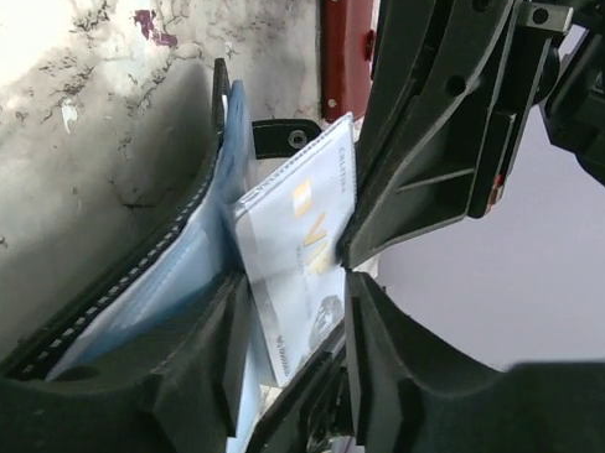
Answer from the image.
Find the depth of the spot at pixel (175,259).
I'd estimate 12.1cm.
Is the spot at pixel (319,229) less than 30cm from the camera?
yes
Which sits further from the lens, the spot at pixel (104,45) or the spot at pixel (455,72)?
The spot at pixel (455,72), by depth.
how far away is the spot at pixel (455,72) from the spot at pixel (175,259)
About 12.9cm apart.
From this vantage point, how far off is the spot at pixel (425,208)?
It's about 21.9cm away.
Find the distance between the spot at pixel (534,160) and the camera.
Estimated at 68.5cm.
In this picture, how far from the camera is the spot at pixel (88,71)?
Its depth is about 14.1cm.
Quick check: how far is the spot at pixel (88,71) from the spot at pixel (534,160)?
About 67.6cm apart.
